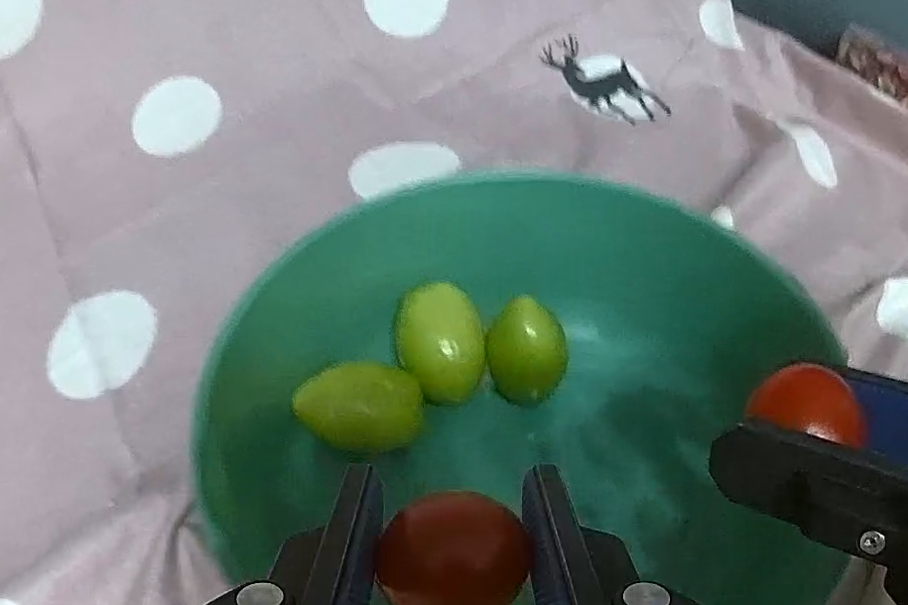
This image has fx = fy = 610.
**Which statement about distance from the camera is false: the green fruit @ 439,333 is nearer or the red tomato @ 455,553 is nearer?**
The green fruit is nearer.

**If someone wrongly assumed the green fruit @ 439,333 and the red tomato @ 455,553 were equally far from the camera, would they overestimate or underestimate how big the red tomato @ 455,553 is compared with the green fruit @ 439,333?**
Overestimate.

